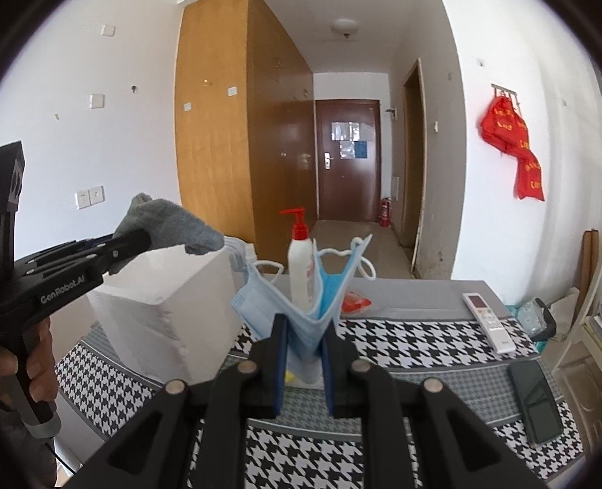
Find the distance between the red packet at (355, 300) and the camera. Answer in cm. Maybe 42.7 centimeters.
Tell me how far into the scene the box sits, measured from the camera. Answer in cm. Close to 20.5 centimeters.
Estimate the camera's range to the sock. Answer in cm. About 16.9 centimeters.
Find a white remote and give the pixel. (489, 322)
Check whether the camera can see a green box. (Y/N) N
